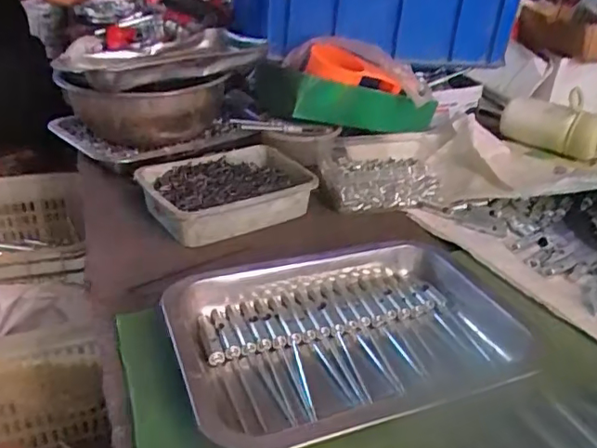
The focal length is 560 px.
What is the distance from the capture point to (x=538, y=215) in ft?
2.137

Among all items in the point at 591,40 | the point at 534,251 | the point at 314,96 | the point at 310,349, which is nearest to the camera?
the point at 310,349

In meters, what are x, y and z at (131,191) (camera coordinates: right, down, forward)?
(-0.211, -0.040, 0.709)

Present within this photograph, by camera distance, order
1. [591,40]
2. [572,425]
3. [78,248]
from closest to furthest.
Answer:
[572,425] → [591,40] → [78,248]

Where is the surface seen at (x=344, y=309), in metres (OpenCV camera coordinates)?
(0.039, 0.072, 0.470)

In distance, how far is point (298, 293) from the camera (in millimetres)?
494

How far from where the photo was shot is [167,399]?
421 mm

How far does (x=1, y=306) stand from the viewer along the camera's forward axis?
1075mm

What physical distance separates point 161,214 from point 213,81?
0.722ft

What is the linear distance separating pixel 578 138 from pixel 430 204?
1.032ft

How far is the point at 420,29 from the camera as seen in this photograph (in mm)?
852

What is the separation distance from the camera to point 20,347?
890mm

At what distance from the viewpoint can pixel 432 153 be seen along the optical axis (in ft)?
2.526

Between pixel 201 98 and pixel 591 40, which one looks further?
pixel 591 40

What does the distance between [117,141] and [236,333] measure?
41.9 centimetres

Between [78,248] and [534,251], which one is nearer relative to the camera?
[534,251]

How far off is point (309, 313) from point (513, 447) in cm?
18.5

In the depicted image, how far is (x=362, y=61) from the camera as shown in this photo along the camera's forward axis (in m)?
0.789

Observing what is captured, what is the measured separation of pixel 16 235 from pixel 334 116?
3.401 ft

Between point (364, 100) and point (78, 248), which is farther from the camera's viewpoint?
point (78, 248)

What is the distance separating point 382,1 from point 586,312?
1.735 ft

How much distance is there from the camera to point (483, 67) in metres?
0.914

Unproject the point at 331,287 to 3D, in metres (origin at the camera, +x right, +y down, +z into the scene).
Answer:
(0.030, 0.058, 0.507)
